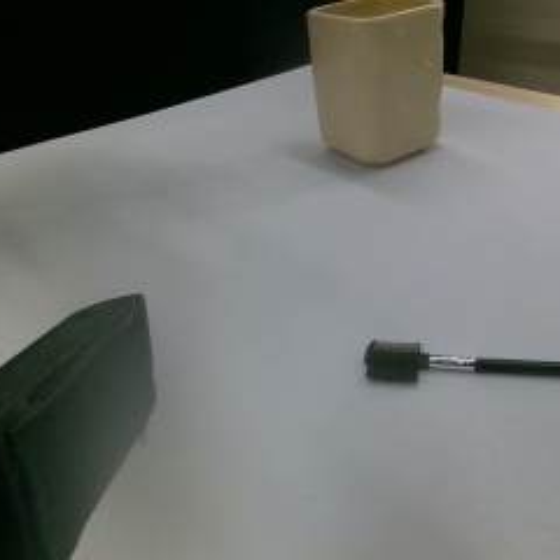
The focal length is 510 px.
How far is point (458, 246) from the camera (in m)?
0.305
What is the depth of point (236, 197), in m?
0.384
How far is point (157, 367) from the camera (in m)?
0.245
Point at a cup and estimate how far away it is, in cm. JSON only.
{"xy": [376, 43], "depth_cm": 34.4}
